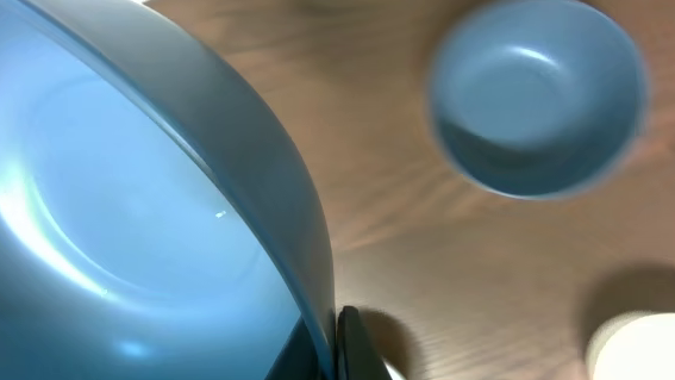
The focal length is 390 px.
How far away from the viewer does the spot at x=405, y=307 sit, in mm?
Around 398 mm.

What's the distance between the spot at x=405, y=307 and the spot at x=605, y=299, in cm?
The distance is about 18.6 cm.

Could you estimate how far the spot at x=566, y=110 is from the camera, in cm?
The depth is 37.5 cm.

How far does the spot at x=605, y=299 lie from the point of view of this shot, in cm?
36.6 cm from the camera.

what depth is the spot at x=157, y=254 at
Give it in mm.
Looks like 131 mm.

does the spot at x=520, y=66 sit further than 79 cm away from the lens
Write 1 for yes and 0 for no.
0

